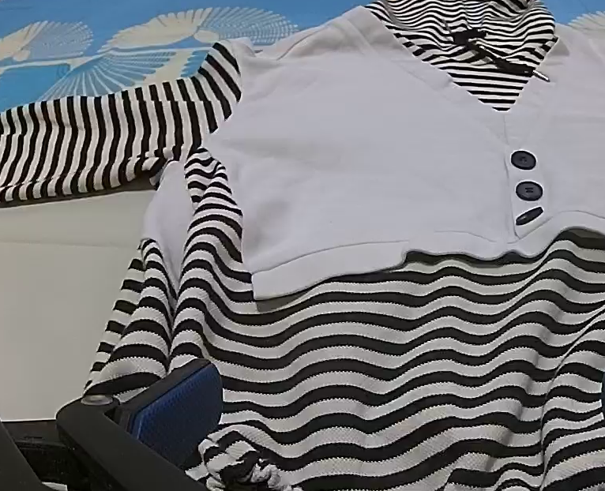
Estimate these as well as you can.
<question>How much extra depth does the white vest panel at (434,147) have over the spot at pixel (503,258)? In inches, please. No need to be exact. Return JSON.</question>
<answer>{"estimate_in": 5}</answer>
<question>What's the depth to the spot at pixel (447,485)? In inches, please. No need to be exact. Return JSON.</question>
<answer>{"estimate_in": 10}</answer>
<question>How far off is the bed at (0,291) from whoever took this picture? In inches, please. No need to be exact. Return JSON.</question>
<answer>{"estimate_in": 16}</answer>
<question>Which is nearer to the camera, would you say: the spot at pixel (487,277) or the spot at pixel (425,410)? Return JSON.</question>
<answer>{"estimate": "spot at pixel (425,410)"}</answer>
